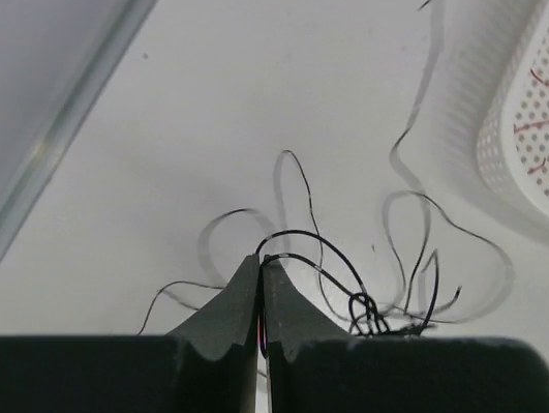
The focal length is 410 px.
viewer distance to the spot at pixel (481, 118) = 0.39 meters.
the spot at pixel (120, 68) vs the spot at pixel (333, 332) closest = The spot at pixel (333, 332).
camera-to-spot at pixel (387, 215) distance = 0.38 meters.
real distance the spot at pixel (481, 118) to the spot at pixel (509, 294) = 0.17 meters.
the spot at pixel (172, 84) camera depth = 0.39 meters.
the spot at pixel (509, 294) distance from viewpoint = 0.38 meters.
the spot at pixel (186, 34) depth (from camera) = 0.39 meters.
